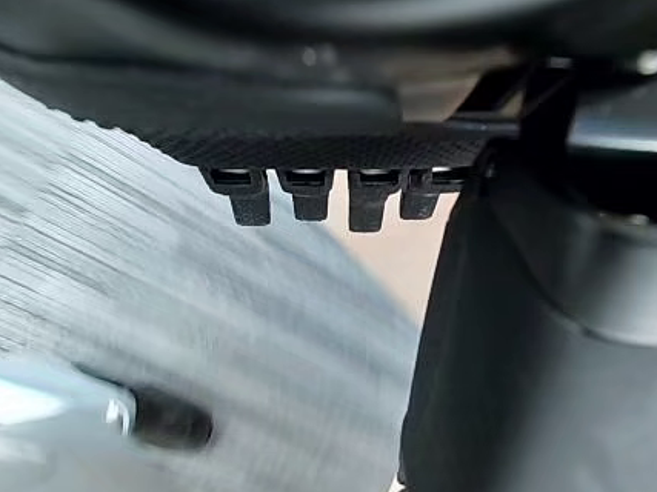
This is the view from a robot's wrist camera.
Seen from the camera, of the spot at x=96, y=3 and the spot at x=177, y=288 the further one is the spot at x=177, y=288.
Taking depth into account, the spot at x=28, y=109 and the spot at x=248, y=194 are 21 in apart.
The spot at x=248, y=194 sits 5 in from the camera.
